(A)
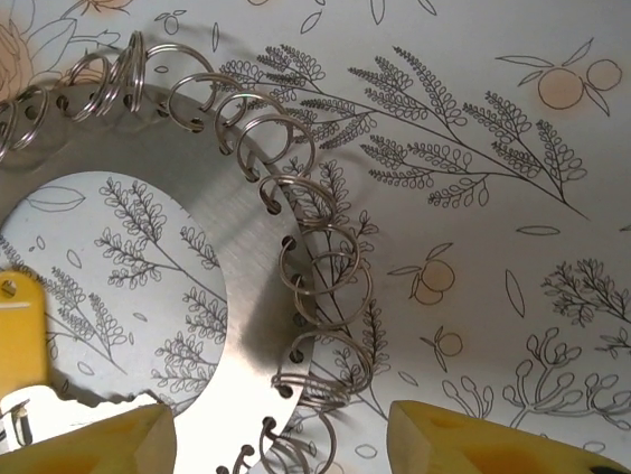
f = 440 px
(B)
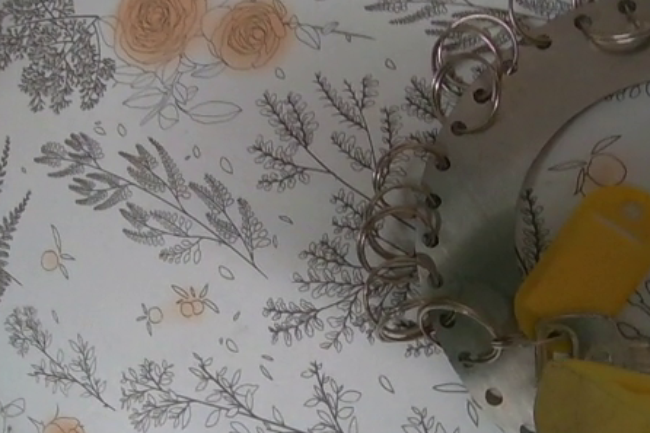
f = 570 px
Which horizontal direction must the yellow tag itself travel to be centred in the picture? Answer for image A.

right

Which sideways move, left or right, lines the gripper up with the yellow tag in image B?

right

